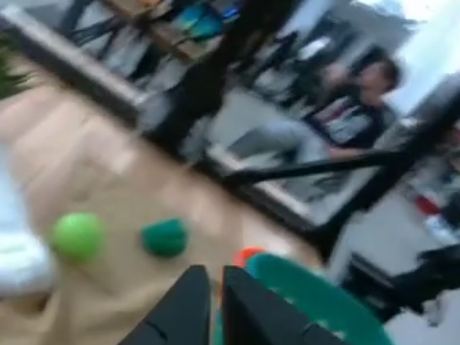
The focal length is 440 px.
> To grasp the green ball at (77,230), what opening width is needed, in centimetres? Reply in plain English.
The real-world width of the green ball at (77,230) is close to 5.0 cm.
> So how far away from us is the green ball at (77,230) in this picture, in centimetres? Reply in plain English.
The camera is separated from the green ball at (77,230) by 43.0 cm.
